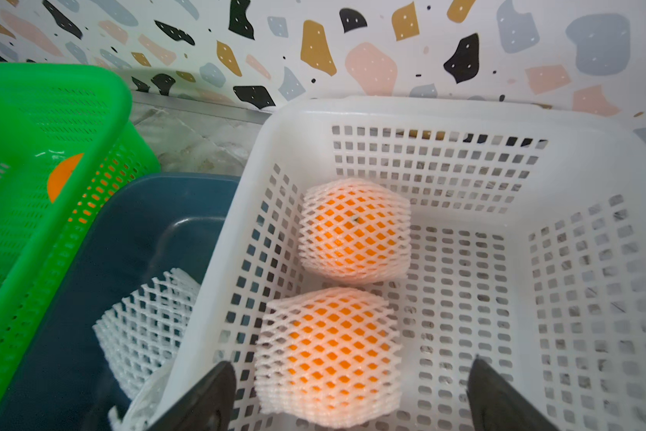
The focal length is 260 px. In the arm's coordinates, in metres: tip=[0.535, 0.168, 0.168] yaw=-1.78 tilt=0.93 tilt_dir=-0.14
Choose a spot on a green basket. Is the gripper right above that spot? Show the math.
Green basket: pixel (57, 108)
Where the gripper would land: (363, 371)
Error right in the picture ≈ -0.342 m
Error up in the picture ≈ 0.241 m
Picture right, in the arm's axes = (cos(yaw), sin(yaw)) = (cos(-1.78), sin(-1.78)) = (-0.208, -0.978)
Picture up, in the arm's axes = (-sin(yaw), cos(yaw)) = (0.978, -0.208)
Move = error right × picture right + error up × picture up = -0.342 × (-0.208, -0.978) + 0.241 × (0.978, -0.208) = (0.307, 0.284) m
Target = tip + move = (0.535, 0.168) + (0.307, 0.284) = (0.842, 0.452) m
Length of the move = √(0.307² + 0.284²) = 0.418 m
Lined up (within 0.02 m)? 0.418 ≥ 0.02, so no
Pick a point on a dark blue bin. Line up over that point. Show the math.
Dark blue bin: pixel (154, 231)
Where the gripper would land: (363, 371)
Error right in the picture ≈ -0.217 m
Error up in the picture ≈ 0.117 m
Picture right, in the arm's axes = (cos(yaw), sin(yaw)) = (cos(-1.78), sin(-1.78)) = (-0.208, -0.978)
Picture up, in the arm's axes = (-sin(yaw), cos(yaw)) = (0.978, -0.208)
Move = error right × picture right + error up × picture up = -0.217 × (-0.208, -0.978) + 0.117 × (0.978, -0.208) = (0.160, 0.188) m
Target = tip + move = (0.535, 0.168) + (0.160, 0.188) = (0.695, 0.356) m
Length of the move = √(0.160² + 0.188²) = 0.247 m
Lined up before moving (within 0.02 m)? 0.247 ≥ 0.02, so no
